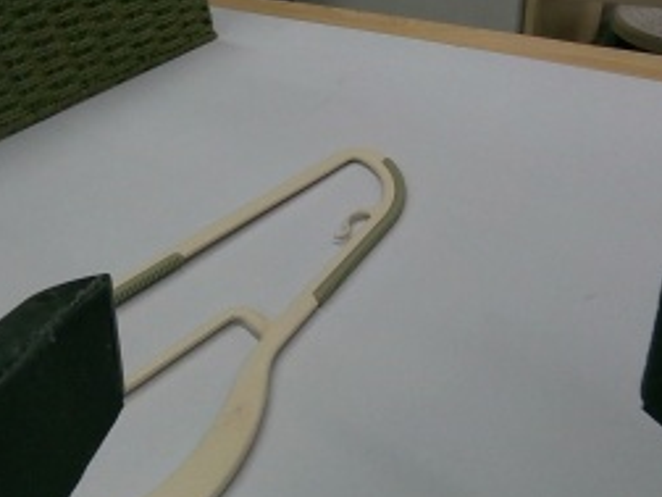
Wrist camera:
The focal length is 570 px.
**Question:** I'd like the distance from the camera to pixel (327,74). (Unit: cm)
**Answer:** 45.0 cm.

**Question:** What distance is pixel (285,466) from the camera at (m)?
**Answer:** 0.195 m.

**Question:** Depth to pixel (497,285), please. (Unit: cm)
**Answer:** 25.1 cm.

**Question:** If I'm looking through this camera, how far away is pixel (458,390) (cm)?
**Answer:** 21.1 cm.

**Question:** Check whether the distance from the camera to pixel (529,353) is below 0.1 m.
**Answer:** No.

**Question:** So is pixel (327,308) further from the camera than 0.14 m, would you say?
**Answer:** Yes.

